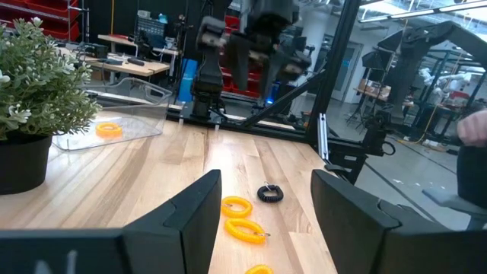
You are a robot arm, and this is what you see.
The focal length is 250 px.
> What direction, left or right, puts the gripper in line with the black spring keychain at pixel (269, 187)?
right
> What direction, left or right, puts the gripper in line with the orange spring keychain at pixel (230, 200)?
left
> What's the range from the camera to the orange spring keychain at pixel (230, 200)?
0.422 metres
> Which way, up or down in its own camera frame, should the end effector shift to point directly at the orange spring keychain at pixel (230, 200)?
down
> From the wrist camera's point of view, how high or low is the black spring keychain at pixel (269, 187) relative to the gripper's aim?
0.198 metres down
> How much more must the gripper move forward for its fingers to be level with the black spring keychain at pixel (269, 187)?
0.323 metres
